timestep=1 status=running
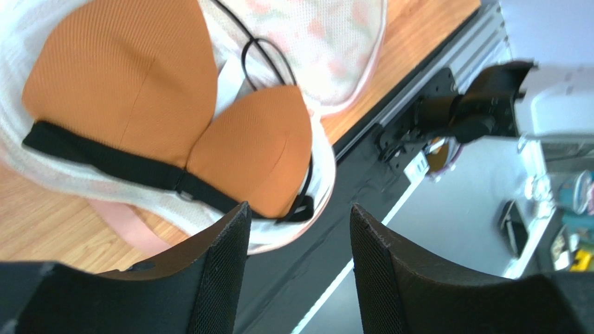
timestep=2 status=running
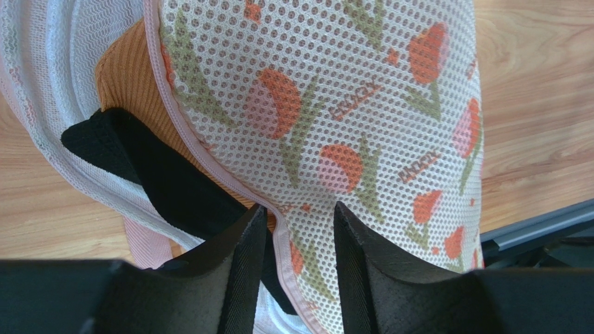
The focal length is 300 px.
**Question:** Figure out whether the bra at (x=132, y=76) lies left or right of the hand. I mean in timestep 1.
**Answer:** Left

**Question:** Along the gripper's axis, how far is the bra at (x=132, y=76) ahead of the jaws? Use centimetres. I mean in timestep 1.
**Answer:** About 12 cm

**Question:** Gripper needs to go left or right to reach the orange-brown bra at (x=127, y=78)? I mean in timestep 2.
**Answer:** Left

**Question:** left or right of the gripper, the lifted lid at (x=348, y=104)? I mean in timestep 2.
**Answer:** Right

